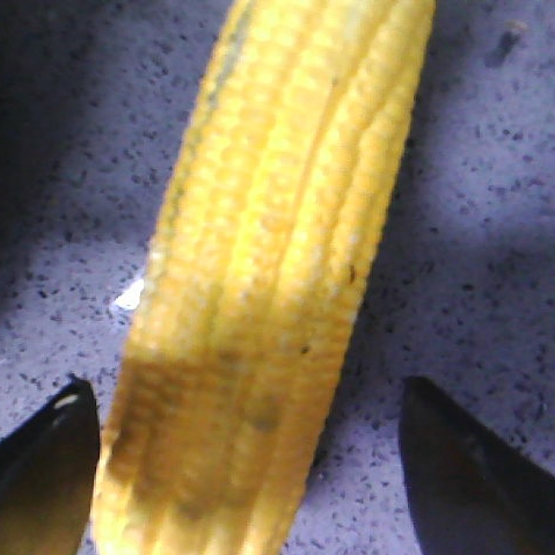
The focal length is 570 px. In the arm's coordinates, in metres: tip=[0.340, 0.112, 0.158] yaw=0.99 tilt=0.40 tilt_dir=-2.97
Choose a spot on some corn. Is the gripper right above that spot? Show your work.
Corn: at (274, 213)
Spot straight below the gripper: (252, 419)
Error right in the image ~ 0.007 m
Error up in the image ~ 0.042 m
Image right, in the arm's axes = (cos(yaw), sin(yaw)) = (cos(0.99), sin(0.99)) = (0.549, 0.836)
Image up, in the arm's axes = (-sin(yaw), cos(yaw)) = (-0.836, 0.549)
Move = error right * image right + error up * image up = 0.007 * (0.549, 0.836) + 0.042 * (-0.836, 0.549) = (-0.031, 0.029) m
New position = tip + move = (0.340, 0.112) + (-0.031, 0.029) = (0.309, 0.141) m
Distance to move = sqrt((-0.031)**2 + 0.029**2) = 0.042 m
Lined up (within 0.02 m)? 0.042 >= 0.02, so no
